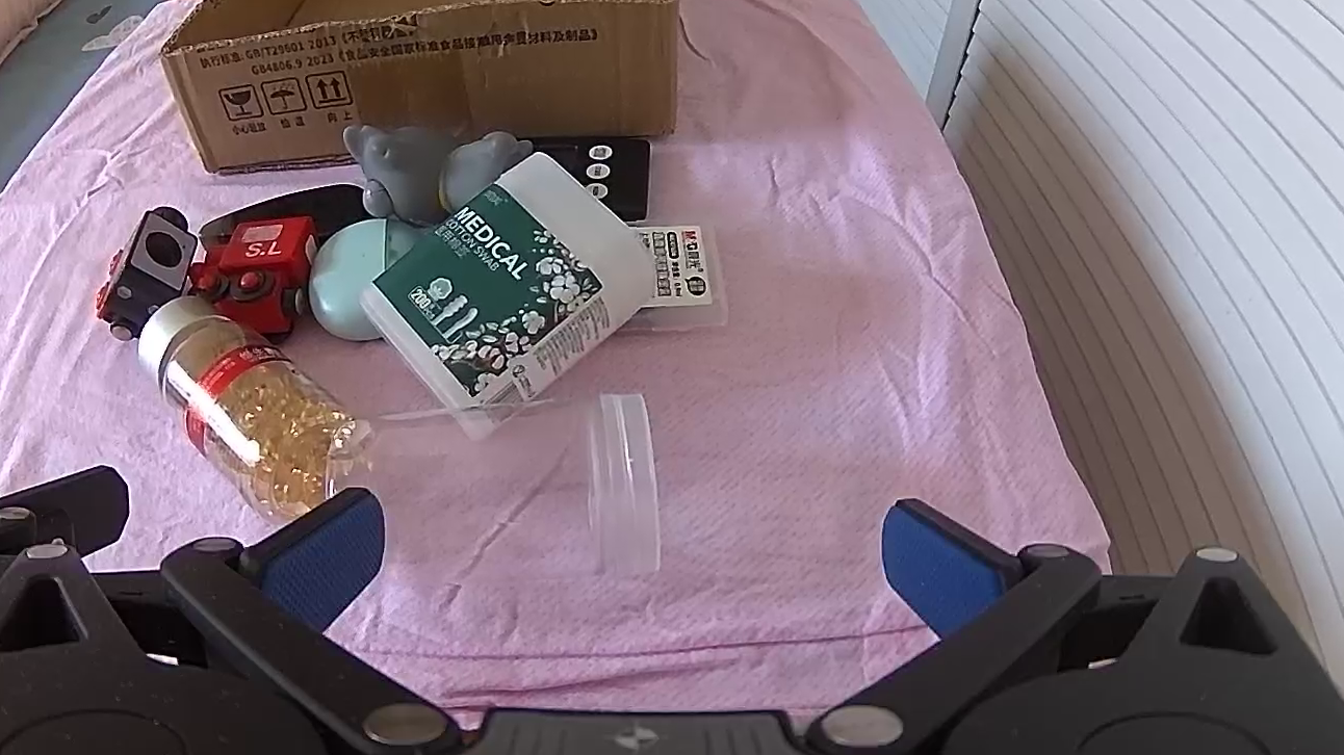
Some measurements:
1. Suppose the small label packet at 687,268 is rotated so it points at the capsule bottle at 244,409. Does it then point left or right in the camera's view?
left
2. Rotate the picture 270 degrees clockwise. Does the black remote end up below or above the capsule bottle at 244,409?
above
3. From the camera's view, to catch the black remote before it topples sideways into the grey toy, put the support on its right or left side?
left
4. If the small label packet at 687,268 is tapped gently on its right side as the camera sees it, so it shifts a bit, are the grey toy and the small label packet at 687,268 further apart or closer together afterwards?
closer together
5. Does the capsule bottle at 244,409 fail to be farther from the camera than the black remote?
yes
